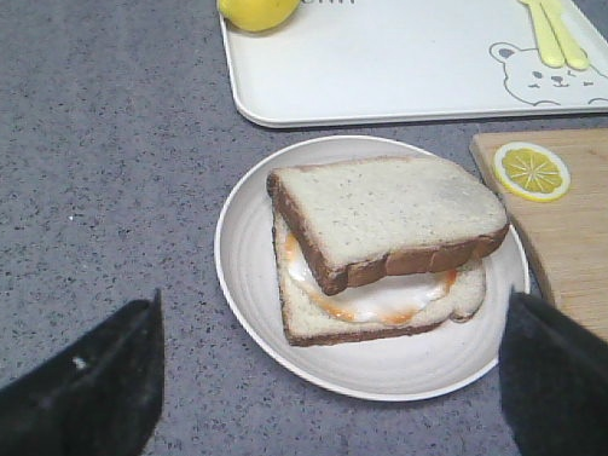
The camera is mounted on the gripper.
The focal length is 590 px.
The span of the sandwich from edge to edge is 14 centimetres.
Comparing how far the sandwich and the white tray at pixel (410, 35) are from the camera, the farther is the white tray.
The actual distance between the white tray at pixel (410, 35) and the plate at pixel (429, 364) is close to 34 centimetres.
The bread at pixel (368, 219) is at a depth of 35 centimetres.
